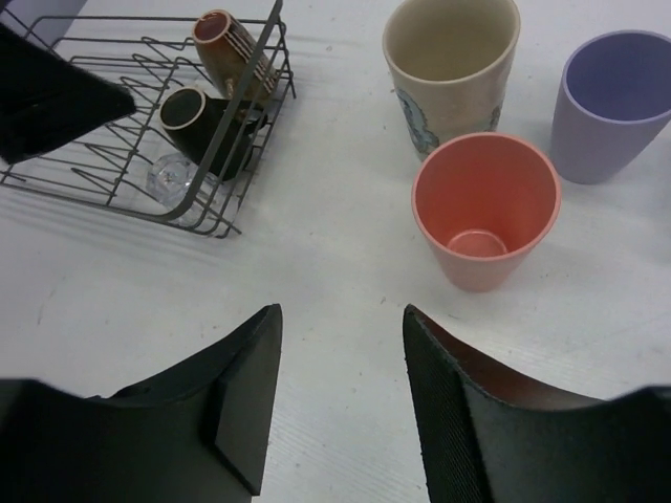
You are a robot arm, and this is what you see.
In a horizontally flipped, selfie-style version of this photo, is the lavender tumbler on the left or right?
left
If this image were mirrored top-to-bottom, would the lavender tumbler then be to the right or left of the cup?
right
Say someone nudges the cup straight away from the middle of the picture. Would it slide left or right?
right
